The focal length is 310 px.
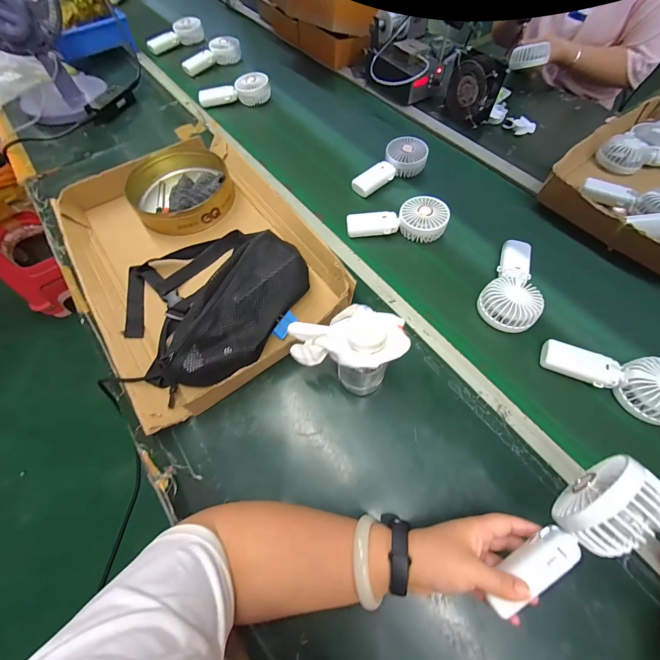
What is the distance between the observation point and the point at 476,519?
0.316m

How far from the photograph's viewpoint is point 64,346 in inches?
53.90

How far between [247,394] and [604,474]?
40.0 centimetres

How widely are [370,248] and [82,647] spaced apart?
55.4 cm

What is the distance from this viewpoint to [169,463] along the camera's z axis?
396mm

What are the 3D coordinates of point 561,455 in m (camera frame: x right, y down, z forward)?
(0.294, 0.160, 0.389)

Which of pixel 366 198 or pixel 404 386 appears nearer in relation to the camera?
pixel 404 386

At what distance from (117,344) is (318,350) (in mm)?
313

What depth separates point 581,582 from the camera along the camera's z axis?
32.8 centimetres

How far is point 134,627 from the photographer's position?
19.1cm

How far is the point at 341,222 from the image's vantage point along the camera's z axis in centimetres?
59.6

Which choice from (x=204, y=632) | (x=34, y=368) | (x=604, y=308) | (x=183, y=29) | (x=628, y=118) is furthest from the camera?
(x=34, y=368)

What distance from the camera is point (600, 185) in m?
0.581

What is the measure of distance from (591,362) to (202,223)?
26.28 inches

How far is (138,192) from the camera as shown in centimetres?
60.9

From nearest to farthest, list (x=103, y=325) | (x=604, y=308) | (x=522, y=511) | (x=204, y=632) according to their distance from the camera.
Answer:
(x=204, y=632) → (x=522, y=511) → (x=103, y=325) → (x=604, y=308)

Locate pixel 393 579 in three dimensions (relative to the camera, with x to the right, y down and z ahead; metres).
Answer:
(0.060, 0.236, 0.289)

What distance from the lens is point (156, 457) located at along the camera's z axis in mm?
400

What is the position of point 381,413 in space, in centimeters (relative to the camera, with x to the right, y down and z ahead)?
(7.0, 11.6, 42.4)

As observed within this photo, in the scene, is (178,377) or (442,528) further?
(178,377)

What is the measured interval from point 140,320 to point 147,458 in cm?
21.6

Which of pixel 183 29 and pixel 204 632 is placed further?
pixel 183 29

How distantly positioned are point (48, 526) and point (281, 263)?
3.905ft
